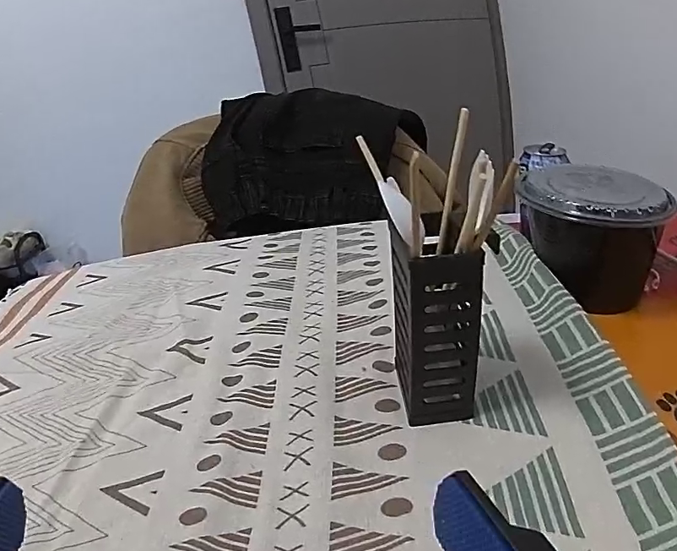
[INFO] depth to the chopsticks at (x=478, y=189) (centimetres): 26.8
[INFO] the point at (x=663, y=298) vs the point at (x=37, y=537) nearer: point at (x=37, y=537)
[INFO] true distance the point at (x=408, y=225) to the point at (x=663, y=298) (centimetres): 34.2
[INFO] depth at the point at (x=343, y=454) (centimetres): 32.4
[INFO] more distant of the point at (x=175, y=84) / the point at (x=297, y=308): point at (x=175, y=84)
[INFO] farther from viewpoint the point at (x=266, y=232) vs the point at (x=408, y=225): point at (x=266, y=232)
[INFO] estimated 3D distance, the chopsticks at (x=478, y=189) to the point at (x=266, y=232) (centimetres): 52.7
